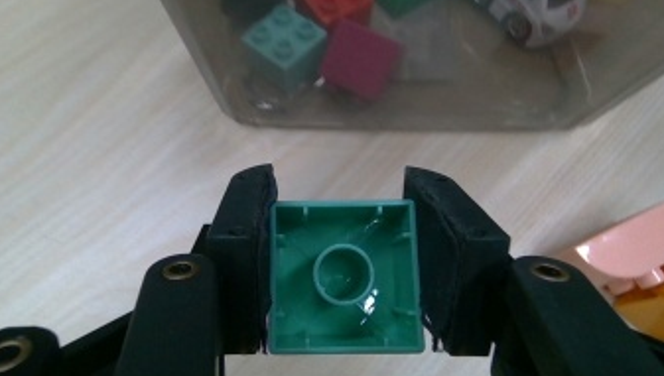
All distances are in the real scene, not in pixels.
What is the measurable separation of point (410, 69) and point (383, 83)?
0.014 metres

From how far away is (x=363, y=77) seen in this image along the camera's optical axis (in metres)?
0.174

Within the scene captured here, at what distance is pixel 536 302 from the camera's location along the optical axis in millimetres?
65

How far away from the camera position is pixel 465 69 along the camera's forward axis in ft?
0.556

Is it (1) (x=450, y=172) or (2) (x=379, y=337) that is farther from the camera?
(1) (x=450, y=172)

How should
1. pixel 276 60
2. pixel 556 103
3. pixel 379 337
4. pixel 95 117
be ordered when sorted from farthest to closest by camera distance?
pixel 95 117, pixel 556 103, pixel 276 60, pixel 379 337

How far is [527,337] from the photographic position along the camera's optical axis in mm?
65

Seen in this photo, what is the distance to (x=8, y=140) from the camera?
0.697 feet

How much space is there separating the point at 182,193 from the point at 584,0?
17.6 cm

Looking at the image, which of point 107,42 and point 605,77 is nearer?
point 605,77

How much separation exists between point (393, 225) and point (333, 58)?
3.41 inches

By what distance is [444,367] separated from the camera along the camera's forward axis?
18.1cm

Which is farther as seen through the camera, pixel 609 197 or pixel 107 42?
pixel 107 42

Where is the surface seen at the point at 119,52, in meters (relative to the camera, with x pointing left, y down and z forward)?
(0.122, -0.078, 0.236)

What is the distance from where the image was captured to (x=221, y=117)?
0.730 ft

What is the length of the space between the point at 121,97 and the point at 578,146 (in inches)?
9.46

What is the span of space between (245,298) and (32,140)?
202 mm

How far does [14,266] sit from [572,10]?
0.807 feet

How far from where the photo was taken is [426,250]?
0.297 feet

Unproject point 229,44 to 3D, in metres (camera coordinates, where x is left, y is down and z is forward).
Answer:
(0.038, -0.053, 0.153)

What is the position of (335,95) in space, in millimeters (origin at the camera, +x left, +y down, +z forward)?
(-1, -41, 188)

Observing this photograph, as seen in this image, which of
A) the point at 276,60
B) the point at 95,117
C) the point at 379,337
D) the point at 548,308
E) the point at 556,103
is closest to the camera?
the point at 548,308

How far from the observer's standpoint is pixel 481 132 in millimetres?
224
